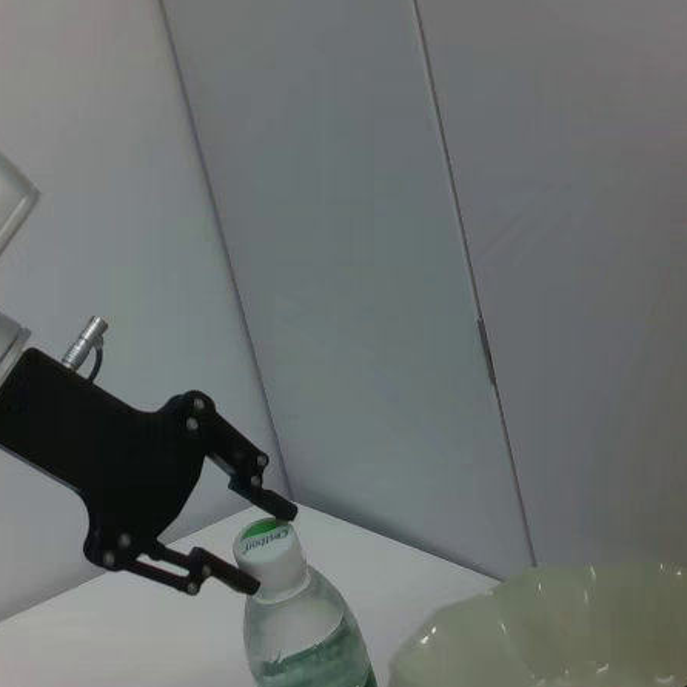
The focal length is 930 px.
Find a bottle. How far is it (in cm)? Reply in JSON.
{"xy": [304, 647], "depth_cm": 49.6}
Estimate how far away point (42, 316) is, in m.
0.875
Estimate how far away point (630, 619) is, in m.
0.554
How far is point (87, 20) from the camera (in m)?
0.868
